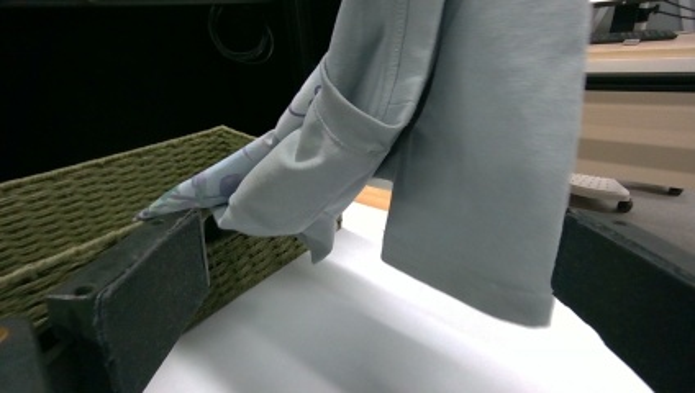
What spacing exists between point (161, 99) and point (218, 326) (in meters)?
1.157

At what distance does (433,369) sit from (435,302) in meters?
0.076

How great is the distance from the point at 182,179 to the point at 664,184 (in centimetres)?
135.3

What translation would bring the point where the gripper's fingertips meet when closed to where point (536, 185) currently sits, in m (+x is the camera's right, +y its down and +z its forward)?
(0.082, -0.011, 0.057)

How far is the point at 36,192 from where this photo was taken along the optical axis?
17.04 inches

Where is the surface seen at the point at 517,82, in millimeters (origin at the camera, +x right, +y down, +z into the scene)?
(82, -54, 170)

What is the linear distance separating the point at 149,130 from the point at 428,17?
1.305 m

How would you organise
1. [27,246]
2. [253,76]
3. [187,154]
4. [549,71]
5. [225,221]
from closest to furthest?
[549,71] → [225,221] → [27,246] → [187,154] → [253,76]

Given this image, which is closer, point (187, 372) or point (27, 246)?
point (187, 372)

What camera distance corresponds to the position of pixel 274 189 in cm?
23.1

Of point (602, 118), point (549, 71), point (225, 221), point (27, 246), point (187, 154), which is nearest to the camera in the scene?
point (549, 71)

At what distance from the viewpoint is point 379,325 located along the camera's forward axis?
0.322m

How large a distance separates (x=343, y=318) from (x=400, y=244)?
13.8 cm

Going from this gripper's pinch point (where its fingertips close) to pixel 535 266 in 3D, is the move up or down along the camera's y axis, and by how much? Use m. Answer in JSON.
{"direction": "down", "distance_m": 0.029}

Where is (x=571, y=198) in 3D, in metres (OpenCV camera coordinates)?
(1.054, 0.014, 1.663)

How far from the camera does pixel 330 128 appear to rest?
202mm

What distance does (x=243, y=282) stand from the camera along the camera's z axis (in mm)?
376

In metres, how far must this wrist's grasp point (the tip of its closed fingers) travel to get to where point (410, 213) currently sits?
0.116

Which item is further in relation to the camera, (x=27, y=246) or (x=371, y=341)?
(x=27, y=246)

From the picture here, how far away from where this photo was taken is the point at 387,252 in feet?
0.783

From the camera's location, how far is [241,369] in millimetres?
292

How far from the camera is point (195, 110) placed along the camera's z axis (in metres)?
1.362

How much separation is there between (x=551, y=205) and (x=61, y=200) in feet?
1.776

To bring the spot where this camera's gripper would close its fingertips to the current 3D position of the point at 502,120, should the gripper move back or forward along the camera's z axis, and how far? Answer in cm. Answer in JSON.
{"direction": "forward", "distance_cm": 6.2}

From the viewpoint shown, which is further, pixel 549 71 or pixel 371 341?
pixel 371 341

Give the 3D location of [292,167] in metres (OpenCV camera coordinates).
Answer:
(-0.033, -0.017, 0.219)

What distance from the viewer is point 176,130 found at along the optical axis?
52.07 inches
